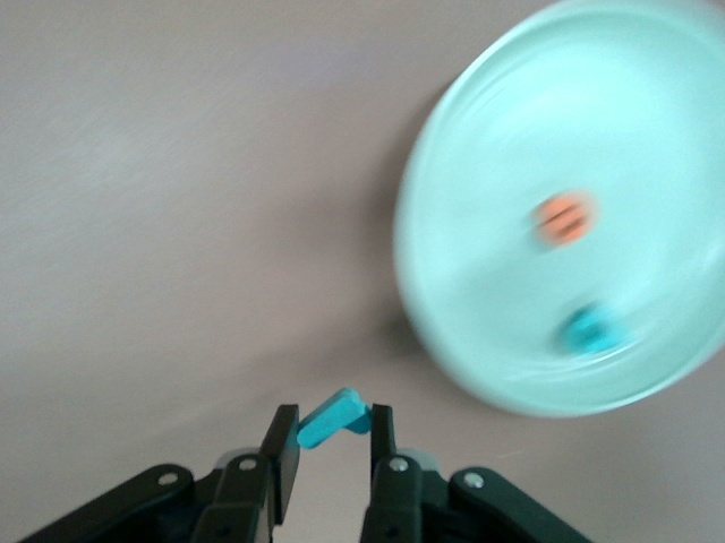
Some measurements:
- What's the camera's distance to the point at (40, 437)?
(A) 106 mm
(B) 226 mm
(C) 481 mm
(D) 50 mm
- B
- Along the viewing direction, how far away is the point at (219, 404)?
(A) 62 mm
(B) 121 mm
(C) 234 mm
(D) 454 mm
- C
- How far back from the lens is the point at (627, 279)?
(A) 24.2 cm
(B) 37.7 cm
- A
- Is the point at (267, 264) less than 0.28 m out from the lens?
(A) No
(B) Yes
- B
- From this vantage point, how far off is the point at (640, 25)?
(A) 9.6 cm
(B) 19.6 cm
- B
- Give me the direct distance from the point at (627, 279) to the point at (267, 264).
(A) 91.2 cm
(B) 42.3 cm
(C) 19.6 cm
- C
